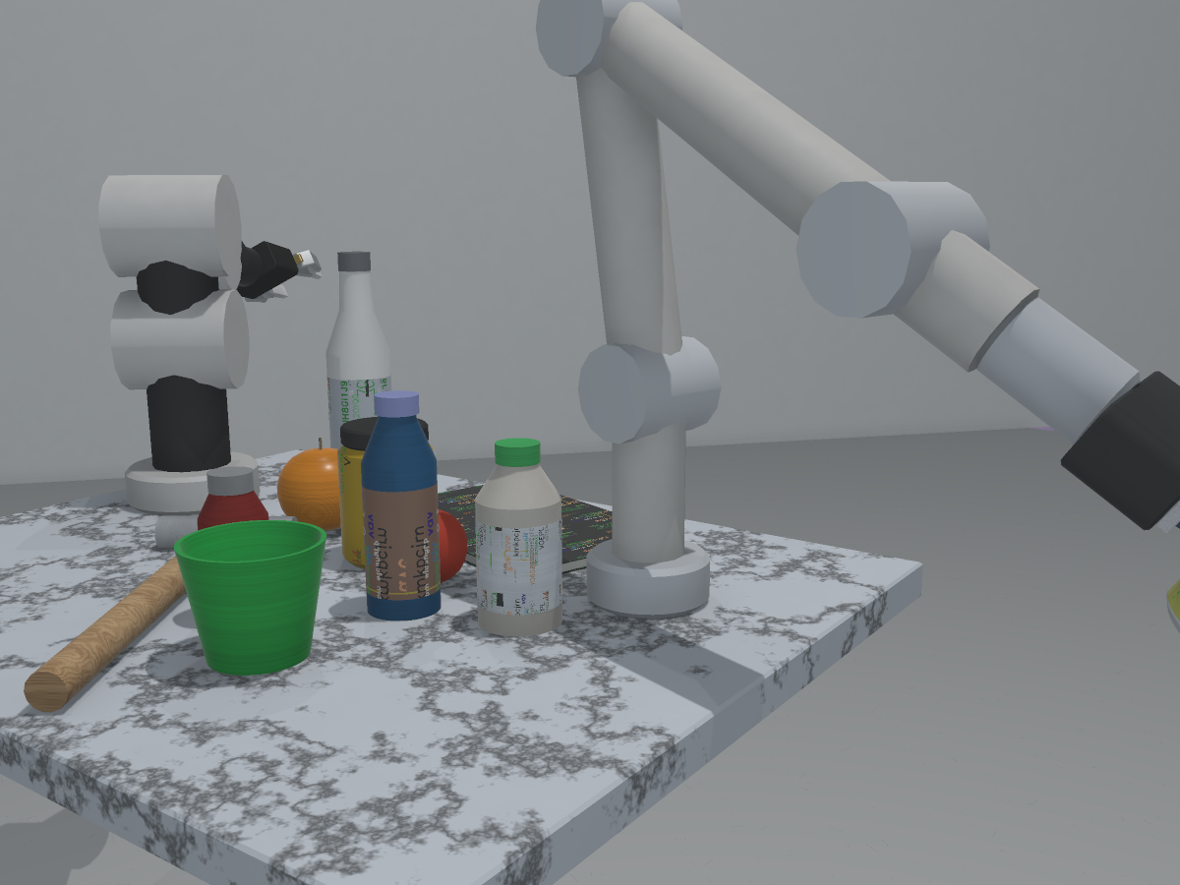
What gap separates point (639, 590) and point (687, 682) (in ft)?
0.359

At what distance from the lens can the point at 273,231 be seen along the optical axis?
13.653 feet

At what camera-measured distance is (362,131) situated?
4163 millimetres

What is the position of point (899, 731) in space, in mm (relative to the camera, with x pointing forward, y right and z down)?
(2226, 588, 549)

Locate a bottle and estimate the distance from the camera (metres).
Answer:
[518, 544], 0.755 metres

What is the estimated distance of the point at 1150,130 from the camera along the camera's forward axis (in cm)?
491.0

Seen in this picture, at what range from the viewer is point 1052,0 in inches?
184.55

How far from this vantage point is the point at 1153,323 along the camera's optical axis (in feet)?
16.756

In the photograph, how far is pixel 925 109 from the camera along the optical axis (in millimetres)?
4654

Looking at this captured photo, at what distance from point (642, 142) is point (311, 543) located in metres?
0.340

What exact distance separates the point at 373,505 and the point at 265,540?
73 millimetres

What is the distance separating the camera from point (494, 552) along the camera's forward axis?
0.761 metres

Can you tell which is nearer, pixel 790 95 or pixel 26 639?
pixel 26 639

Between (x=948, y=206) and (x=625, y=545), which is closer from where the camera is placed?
(x=948, y=206)

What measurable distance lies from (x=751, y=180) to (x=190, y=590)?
0.407 metres

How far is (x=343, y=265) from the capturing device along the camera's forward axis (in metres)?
1.081

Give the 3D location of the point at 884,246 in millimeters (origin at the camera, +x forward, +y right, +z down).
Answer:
(560, 141, -94)

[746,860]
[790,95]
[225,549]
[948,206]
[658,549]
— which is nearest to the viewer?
[948,206]
